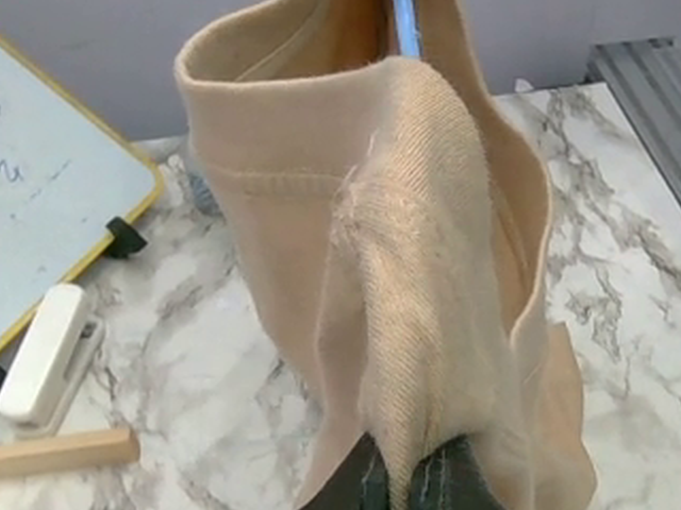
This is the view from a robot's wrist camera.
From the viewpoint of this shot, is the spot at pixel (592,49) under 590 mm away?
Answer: no
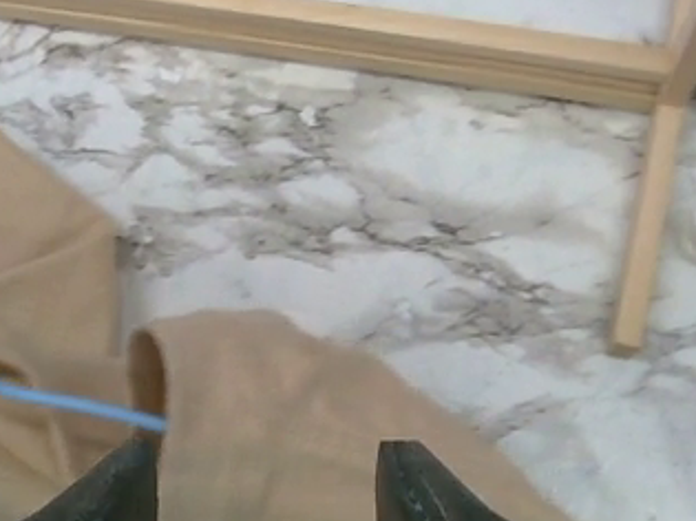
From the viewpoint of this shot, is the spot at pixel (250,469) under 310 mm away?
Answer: yes
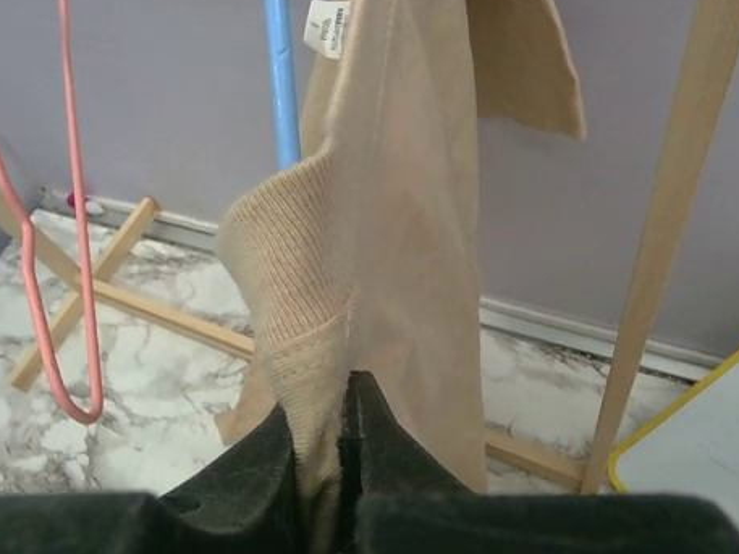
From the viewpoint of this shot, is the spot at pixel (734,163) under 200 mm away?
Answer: no
